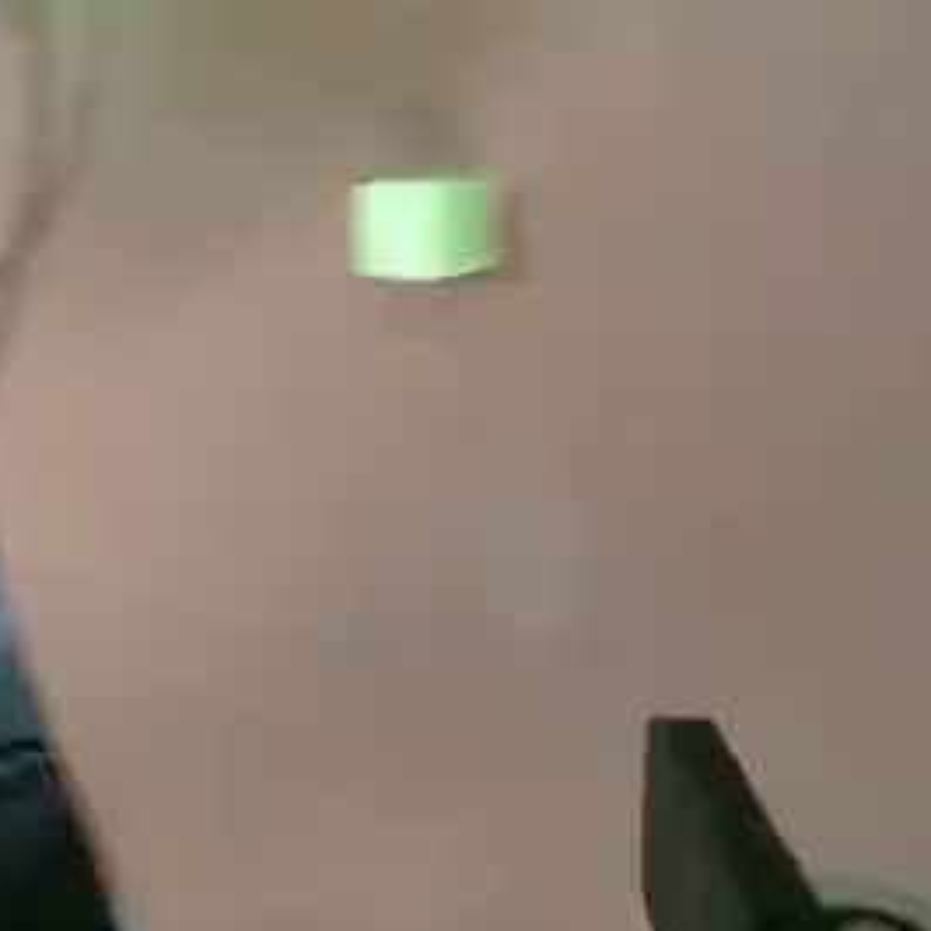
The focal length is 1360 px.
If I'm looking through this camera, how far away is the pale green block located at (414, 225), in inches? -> ~12.8in
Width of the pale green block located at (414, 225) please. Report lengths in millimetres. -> ~24mm
